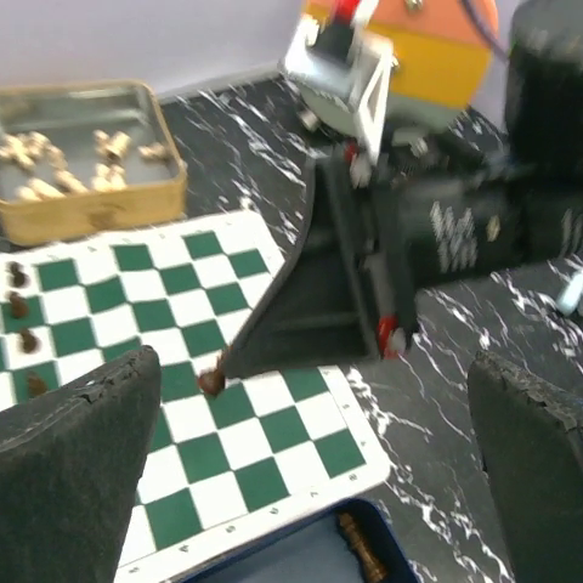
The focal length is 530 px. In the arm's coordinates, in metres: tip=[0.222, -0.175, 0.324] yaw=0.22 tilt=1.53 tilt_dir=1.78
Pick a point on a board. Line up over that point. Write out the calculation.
Board: pixel (267, 452)
Spot straight below the gripper: (226, 561)
Error right in the image: about 0.027 m
Error up in the image: about 0.090 m
Image right, in the arm's axes = (cos(yaw), sin(yaw)) = (cos(0.22), sin(0.22)) = (0.976, 0.218)
Image up, in the arm's axes = (-sin(yaw), cos(yaw)) = (-0.218, 0.976)
Move = error right * image right + error up * image up = 0.027 * (0.976, 0.218) + 0.090 * (-0.218, 0.976) = (0.007, 0.094) m
Goal = tip + move = (0.222, -0.175) + (0.007, 0.094) = (0.229, -0.081) m
Distance to move = sqrt(0.007^2 + 0.094^2) = 0.094 m
Lined up already (within 0.02 m)? 0.094 >= 0.02, so no
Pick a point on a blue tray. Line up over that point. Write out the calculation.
Blue tray: pixel (303, 553)
Spot straight below the gripper: (226, 561)
Error right in the image: about 0.059 m
Error up in the image: about 0.012 m
Image right, in the arm's axes = (cos(yaw), sin(yaw)) = (cos(0.22), sin(0.22)) = (0.976, 0.218)
Image up, in the arm's axes = (-sin(yaw), cos(yaw)) = (-0.218, 0.976)
Move = error right * image right + error up * image up = 0.059 * (0.976, 0.218) + 0.012 * (-0.218, 0.976) = (0.055, 0.025) m
Goal = tip + move = (0.222, -0.175) + (0.055, 0.025) = (0.277, -0.150) m
Distance to move = sqrt(0.055^2 + 0.025^2) = 0.060 m
Lined up already (within 0.02 m)? 0.060 >= 0.02, so no
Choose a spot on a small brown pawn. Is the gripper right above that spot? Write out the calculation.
Small brown pawn: pixel (28, 340)
Spot straight below the gripper: (226, 561)
Error right in the image: about -0.188 m
Error up in the image: about 0.167 m
Image right, in the arm's axes = (cos(yaw), sin(yaw)) = (cos(0.22), sin(0.22)) = (0.976, 0.218)
Image up, in the arm's axes = (-sin(yaw), cos(yaw)) = (-0.218, 0.976)
Move = error right * image right + error up * image up = -0.188 * (0.976, 0.218) + 0.167 * (-0.218, 0.976) = (-0.220, 0.122) m
Goal = tip + move = (0.222, -0.175) + (-0.220, 0.122) = (0.002, -0.053) m
Distance to move = sqrt((-0.220)^2 + 0.122^2) = 0.252 m
Lined up (within 0.02 m)? 0.252 >= 0.02, so no
